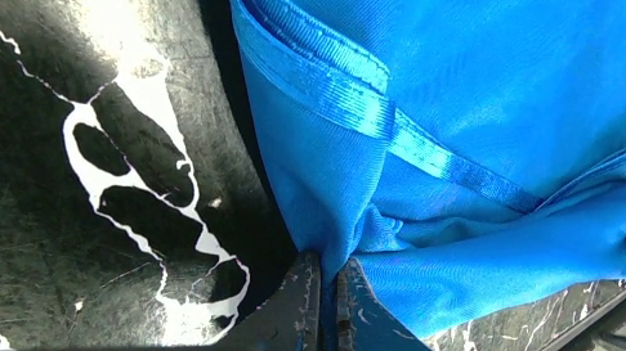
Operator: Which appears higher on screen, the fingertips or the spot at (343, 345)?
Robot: the fingertips
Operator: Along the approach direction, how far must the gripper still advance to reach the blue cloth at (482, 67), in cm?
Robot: approx. 5.7 centimetres
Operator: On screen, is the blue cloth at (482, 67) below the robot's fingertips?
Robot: no
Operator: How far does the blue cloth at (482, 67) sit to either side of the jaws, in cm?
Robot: right 4.8 centimetres
